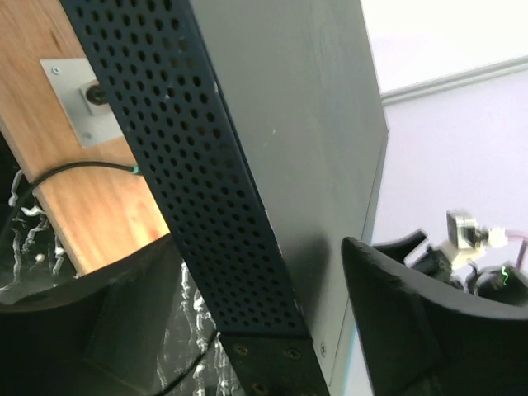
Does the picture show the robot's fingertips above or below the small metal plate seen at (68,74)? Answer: below
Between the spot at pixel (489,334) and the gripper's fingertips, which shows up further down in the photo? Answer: the spot at pixel (489,334)
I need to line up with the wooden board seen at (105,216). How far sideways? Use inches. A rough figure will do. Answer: left by 8 in
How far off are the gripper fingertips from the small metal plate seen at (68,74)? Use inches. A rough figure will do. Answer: 14 in
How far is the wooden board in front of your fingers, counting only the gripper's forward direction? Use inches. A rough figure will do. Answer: 6 in
